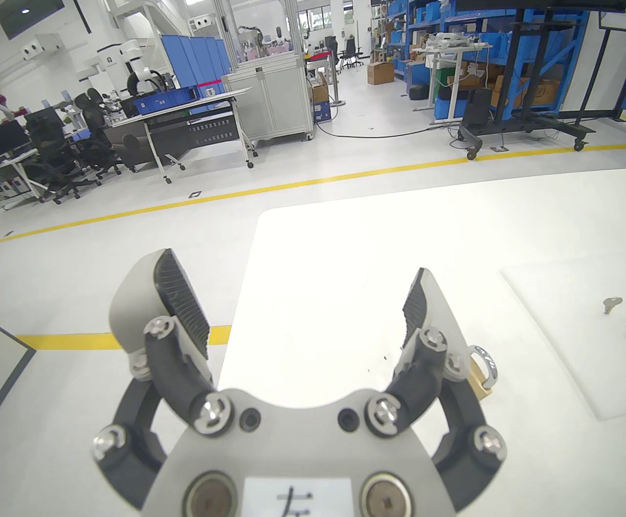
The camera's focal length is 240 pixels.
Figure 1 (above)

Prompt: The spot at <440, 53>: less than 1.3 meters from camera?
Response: No.

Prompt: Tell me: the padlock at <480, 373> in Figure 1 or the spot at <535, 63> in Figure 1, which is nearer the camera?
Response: The padlock at <480, 373> in Figure 1.

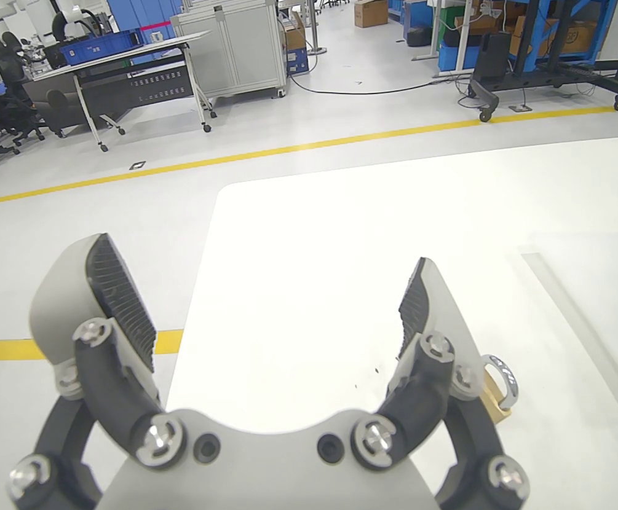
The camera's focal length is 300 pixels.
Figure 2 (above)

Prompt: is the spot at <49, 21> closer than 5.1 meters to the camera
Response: Yes.

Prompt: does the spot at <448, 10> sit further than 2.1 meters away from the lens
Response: Yes.

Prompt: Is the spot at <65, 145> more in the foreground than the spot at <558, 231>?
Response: No.

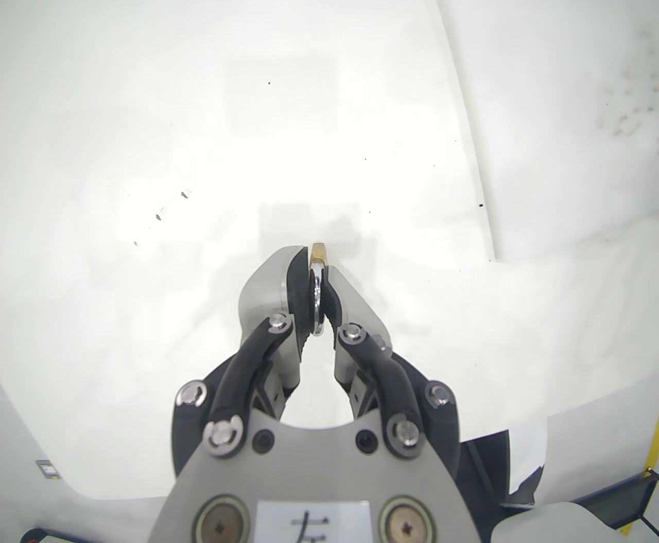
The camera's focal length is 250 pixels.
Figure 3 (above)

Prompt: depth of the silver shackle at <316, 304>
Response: Roughly 0.11 meters.

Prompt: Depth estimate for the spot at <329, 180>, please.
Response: Roughly 0.16 meters.

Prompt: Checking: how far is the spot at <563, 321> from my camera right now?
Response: Roughly 0.19 meters.

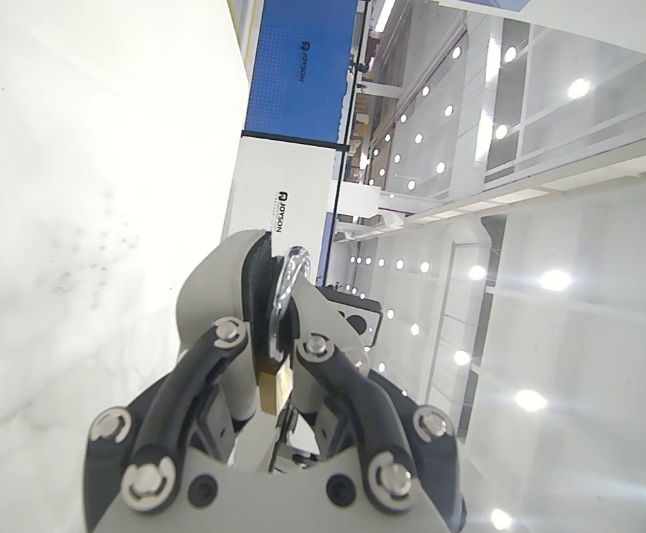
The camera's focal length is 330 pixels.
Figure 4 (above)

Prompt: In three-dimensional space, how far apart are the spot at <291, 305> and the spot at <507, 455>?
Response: Roughly 6.15 meters.

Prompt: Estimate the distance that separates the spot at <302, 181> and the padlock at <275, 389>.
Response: Roughly 3.01 meters.

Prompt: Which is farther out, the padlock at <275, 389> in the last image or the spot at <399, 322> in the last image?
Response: The spot at <399, 322> in the last image.

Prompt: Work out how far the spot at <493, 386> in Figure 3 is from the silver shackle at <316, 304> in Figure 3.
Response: Roughly 0.20 meters.

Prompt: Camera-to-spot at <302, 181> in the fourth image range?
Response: Roughly 3.01 meters.

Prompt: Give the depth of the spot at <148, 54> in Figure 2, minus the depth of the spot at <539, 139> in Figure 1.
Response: 0.35 meters.

